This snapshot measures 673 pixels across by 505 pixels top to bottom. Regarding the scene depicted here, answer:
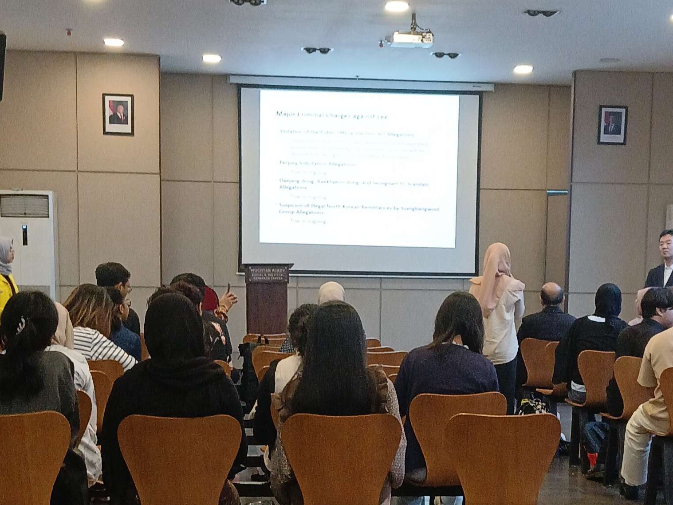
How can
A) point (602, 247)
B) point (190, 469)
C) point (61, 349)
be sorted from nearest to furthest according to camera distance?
1. point (190, 469)
2. point (61, 349)
3. point (602, 247)

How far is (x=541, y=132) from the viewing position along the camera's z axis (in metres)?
10.8

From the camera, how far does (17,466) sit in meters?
2.78

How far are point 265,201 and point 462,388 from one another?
7.26 meters

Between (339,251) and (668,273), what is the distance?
14.2 ft

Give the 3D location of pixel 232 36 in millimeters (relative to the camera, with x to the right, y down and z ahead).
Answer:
(-1050, -2196, 8454)

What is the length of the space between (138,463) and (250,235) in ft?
25.6

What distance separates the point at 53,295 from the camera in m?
9.44

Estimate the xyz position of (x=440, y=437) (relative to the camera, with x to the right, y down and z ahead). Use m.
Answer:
(0.42, 0.74, 3.29)

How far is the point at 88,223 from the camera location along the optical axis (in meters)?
9.68

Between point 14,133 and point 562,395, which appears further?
point 14,133

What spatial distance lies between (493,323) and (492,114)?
5.49m

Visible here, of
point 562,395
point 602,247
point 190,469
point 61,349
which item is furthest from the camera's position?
point 602,247

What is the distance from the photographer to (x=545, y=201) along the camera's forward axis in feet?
35.5

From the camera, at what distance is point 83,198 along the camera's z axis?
9.65 meters

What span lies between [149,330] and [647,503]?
3.20 m

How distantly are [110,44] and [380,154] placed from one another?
342 cm

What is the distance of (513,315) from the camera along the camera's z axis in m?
5.97

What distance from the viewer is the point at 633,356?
15.4 feet

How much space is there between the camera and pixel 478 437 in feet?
9.12

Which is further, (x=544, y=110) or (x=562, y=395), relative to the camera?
(x=544, y=110)

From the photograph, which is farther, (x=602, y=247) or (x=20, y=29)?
(x=602, y=247)

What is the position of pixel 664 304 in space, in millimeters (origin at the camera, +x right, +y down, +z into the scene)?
(1980, 313, 4901)
